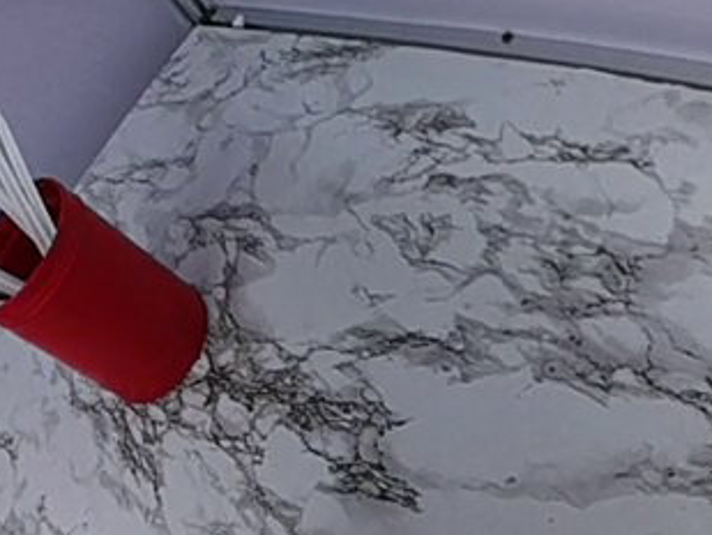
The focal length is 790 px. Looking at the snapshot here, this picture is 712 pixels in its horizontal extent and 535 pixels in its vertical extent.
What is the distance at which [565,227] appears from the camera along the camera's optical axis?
48.4 cm

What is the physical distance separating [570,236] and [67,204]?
1.069ft

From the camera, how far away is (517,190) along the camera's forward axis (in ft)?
1.70

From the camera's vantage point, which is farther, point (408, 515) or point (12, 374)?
point (12, 374)

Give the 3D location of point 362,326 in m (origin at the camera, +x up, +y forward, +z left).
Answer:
(-0.039, 0.527, -0.004)

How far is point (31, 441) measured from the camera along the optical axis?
648 millimetres

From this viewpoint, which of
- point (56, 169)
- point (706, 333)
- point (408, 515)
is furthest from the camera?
point (56, 169)

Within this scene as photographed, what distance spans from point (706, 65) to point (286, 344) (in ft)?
1.14

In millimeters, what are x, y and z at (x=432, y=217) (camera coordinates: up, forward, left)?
(34, 545, -52)

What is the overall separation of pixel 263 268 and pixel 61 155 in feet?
1.29

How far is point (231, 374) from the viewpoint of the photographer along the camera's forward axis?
0.56 metres

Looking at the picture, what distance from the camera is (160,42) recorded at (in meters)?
0.91

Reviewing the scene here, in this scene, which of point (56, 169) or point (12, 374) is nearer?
point (12, 374)

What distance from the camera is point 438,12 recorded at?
0.66 meters

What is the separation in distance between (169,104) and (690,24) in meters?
0.53

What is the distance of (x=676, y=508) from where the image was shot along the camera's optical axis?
1.197 ft

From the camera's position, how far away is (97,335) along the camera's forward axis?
52.8 centimetres

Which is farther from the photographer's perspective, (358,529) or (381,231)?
(381,231)

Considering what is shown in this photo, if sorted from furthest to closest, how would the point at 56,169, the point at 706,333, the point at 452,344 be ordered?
the point at 56,169 > the point at 452,344 > the point at 706,333

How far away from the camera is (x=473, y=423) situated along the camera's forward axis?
450 millimetres

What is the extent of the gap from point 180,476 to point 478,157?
307 millimetres

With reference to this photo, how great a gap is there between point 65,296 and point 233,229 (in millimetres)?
181

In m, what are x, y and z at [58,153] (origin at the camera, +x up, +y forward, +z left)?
(0.125, 0.860, 0.340)
